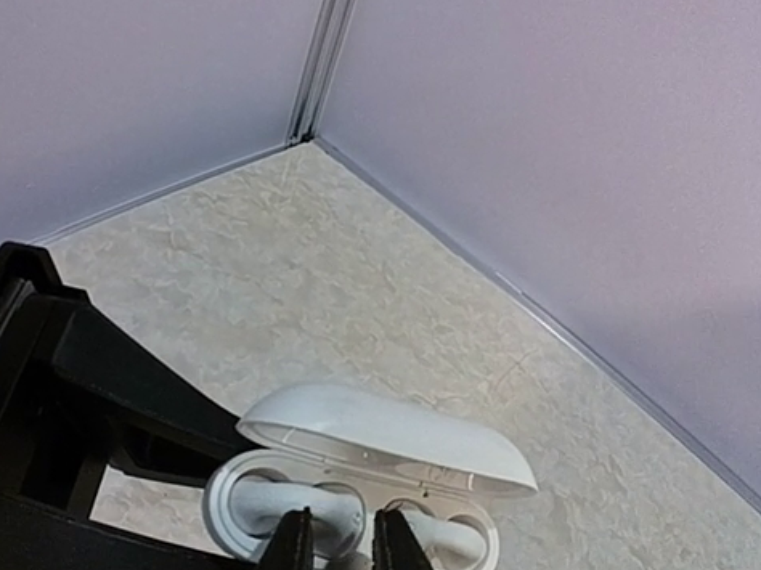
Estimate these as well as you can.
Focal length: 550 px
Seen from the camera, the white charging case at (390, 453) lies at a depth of 4.2 in.
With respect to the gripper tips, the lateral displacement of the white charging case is 0.4 in right.
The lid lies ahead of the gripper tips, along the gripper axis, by 0.8 in.
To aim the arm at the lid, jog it 0.1 in right and 0.4 in up.
